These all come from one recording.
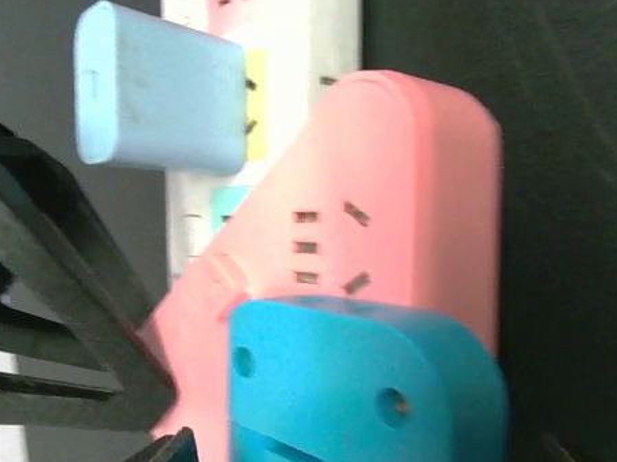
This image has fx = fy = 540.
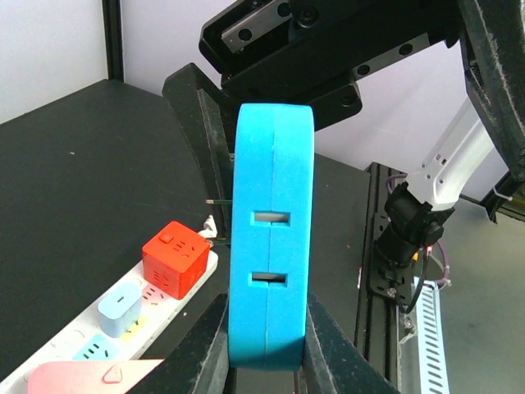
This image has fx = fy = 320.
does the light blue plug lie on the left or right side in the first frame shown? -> left
